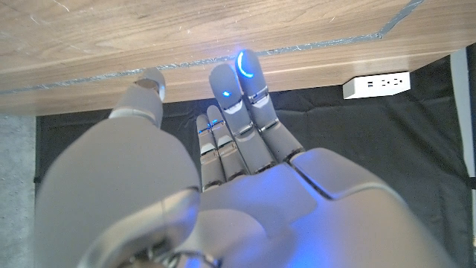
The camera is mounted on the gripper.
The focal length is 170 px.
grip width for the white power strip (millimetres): 61
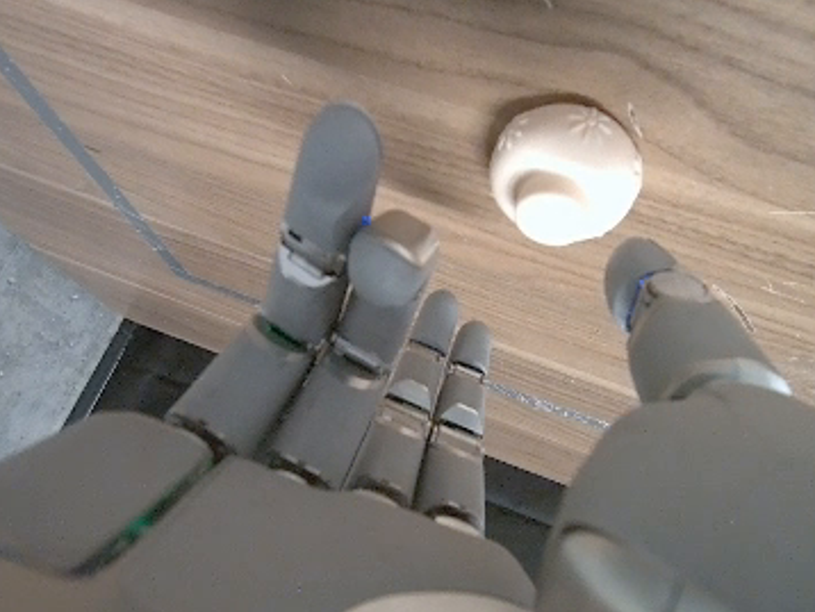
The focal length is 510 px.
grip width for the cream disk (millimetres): 47
